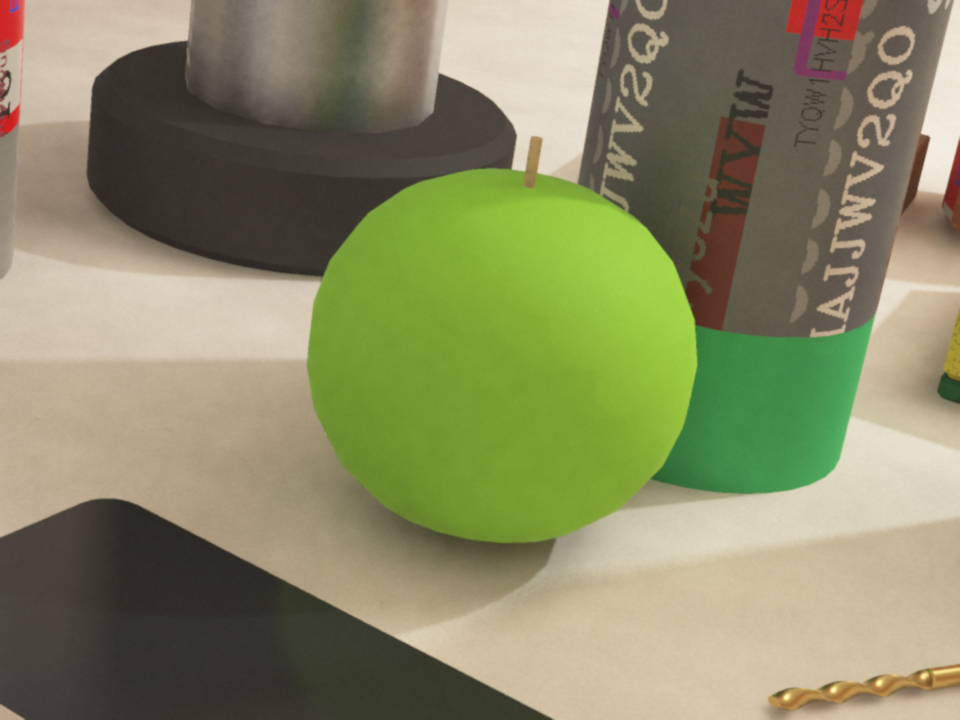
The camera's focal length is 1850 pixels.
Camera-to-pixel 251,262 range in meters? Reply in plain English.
The estimated depth of pixel 251,262 from the camera is 0.513 m.
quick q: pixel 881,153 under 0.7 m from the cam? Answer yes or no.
Yes.
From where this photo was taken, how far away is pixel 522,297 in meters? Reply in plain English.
The image puts pixel 522,297 at a depth of 0.351 m.
